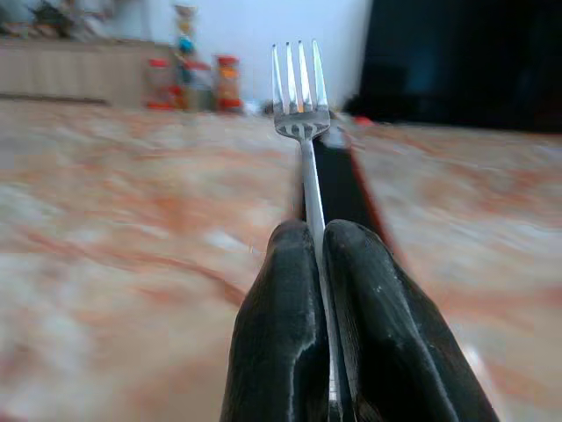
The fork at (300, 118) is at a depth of 5.8 in.
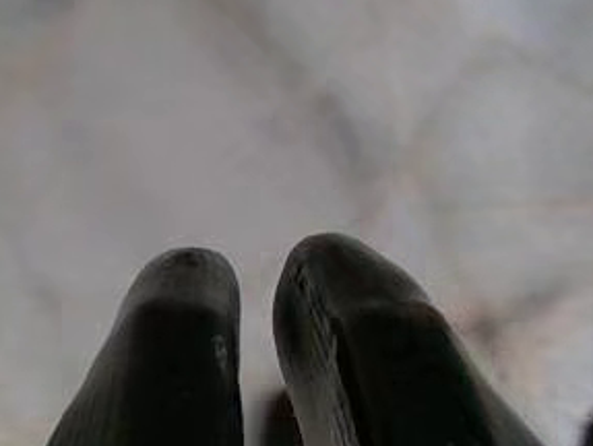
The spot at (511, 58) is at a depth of 29.6 in.
